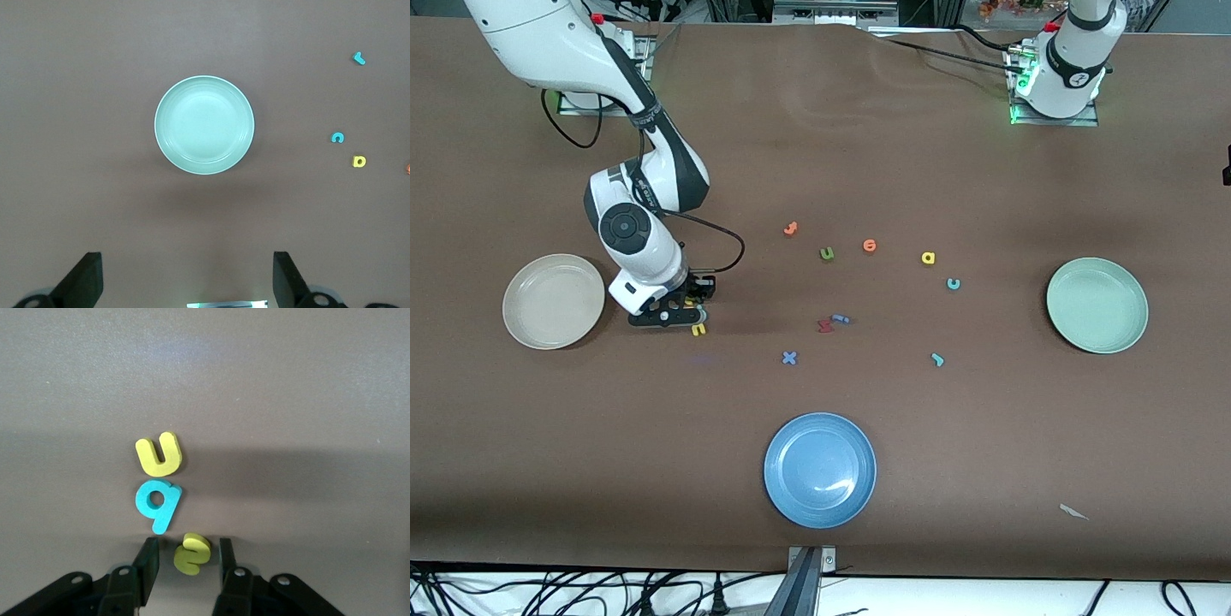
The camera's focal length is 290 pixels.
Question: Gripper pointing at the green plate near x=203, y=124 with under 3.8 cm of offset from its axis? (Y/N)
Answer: N

